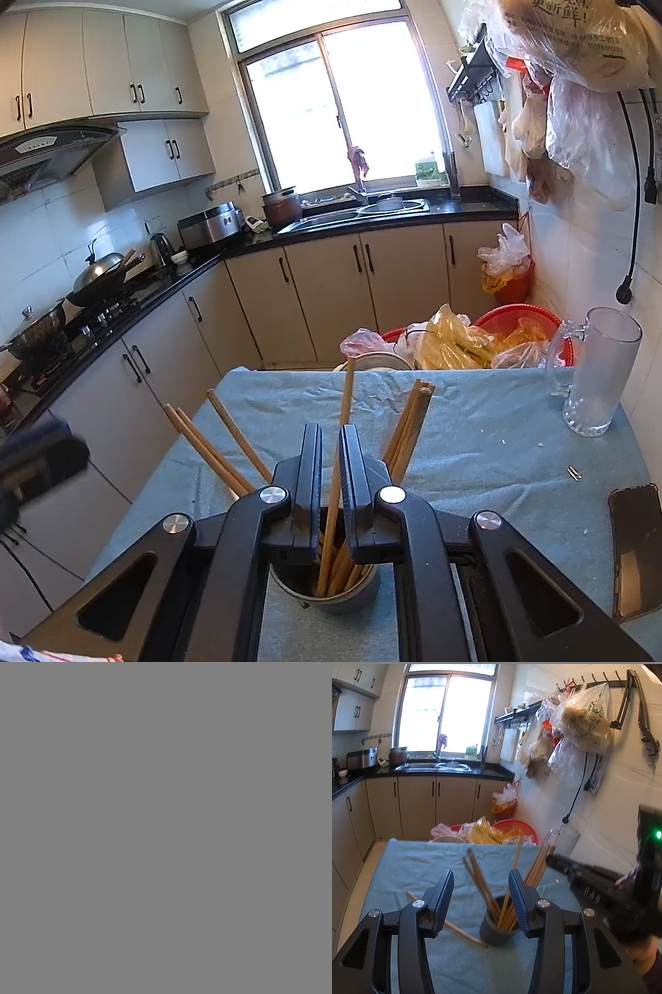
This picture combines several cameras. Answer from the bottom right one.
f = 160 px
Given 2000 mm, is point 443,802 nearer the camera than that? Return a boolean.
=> true
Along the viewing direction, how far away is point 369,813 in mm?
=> Roughly 1188 mm.
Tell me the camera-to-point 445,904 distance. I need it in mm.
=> Roughly 88 mm.
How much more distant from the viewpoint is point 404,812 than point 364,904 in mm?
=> I'd say 1071 mm.
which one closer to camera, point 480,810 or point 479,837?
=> That would be point 479,837.
